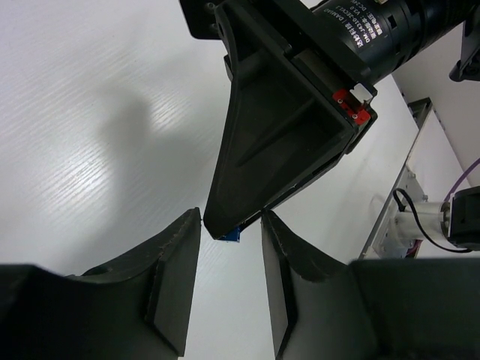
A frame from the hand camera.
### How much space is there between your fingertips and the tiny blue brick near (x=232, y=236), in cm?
1.1

